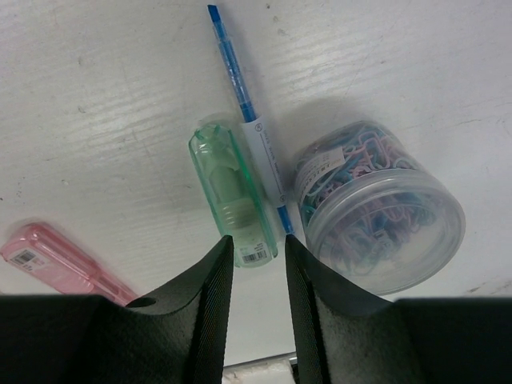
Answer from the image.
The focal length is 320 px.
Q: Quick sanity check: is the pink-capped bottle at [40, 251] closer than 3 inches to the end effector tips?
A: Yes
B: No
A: B
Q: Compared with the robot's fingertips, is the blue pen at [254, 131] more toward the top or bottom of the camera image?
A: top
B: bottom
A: A
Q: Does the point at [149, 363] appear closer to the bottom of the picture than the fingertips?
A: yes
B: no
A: A
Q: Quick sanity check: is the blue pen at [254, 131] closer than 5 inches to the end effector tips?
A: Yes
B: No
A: A
